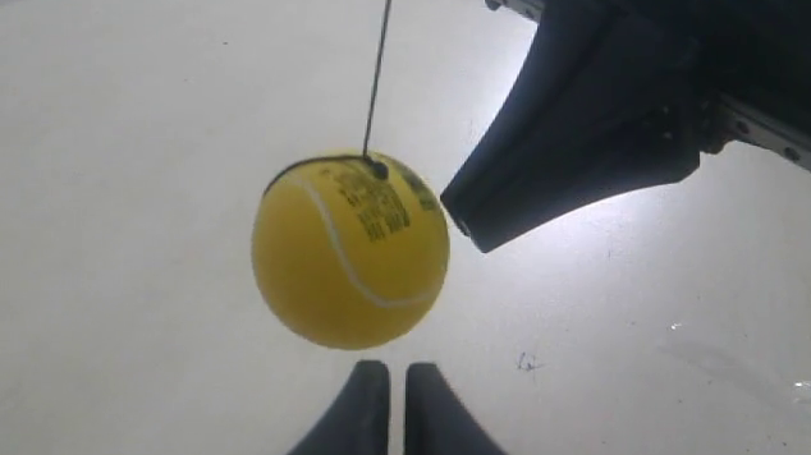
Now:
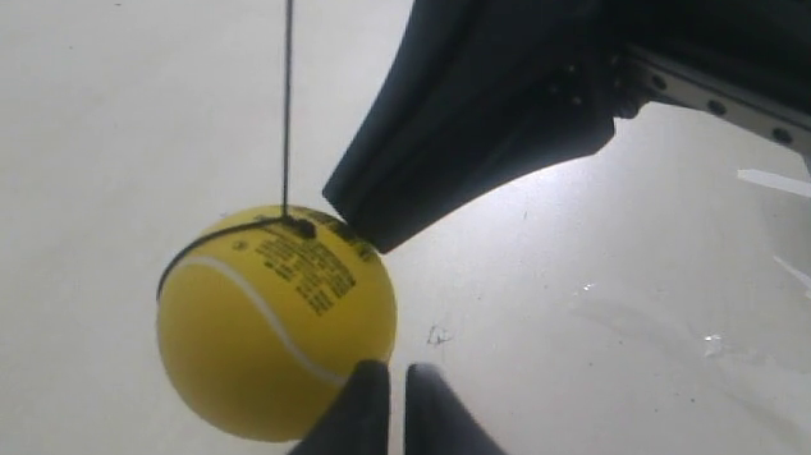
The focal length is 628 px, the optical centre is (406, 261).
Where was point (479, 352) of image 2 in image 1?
[569, 380]
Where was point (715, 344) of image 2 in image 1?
[806, 390]
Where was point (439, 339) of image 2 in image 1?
[529, 365]
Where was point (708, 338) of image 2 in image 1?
[798, 384]
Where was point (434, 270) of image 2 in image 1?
[523, 299]
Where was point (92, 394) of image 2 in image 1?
[213, 390]
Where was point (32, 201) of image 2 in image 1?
[156, 213]
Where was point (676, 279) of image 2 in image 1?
[763, 325]
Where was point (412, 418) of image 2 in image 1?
on the gripper
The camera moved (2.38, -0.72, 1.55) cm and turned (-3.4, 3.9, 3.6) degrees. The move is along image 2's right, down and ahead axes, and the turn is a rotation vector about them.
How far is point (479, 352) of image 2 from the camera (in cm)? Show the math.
Match in image 1: (569, 380)
Lens distortion: small
With the camera's turn undone = (569, 380) rotated by (3.4, -3.9, -3.6) degrees = (529, 331)
Parallax in x = 529 - 479 = 50 px
Pixels from centre = 529 - 406 = 123 px
Depth = (focal length · move right - pixels from centre · move ahead) / parallax = (628 · 2.38 - 123 · 1.55) / 50 = (1494.64 - 190.65) / 50 = 1303.99 / 50 = 26.1 cm
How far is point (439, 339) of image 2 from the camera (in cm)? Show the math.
Match in image 1: (529, 365)
Lens distortion: small
With the camera's turn undone = (529, 365) rotated by (3.4, -3.9, -3.6) degrees = (489, 320)
Parallax in x = 489 - 439 = 50 px
Pixels from centre = 489 - 406 = 83 px
Depth = (focal length · move right - pixels from centre · move ahead) / parallax = (628 · 2.38 - 83 · 1.55) / 50 = (1494.64 - 128.65) / 50 = 1365.99 / 50 = 27.3 cm
